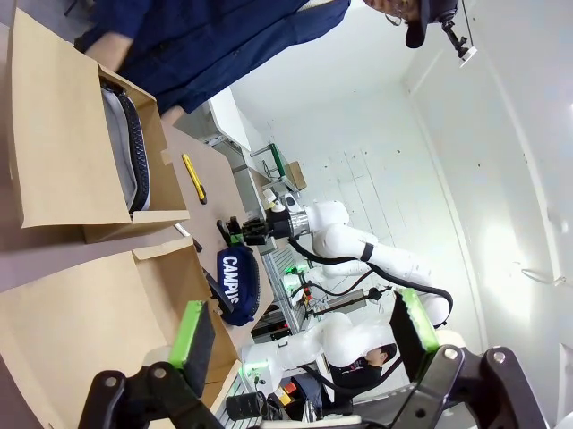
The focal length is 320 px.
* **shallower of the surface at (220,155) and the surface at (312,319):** surface at (220,155)
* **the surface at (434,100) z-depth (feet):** 9.1
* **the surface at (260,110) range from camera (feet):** 10.5
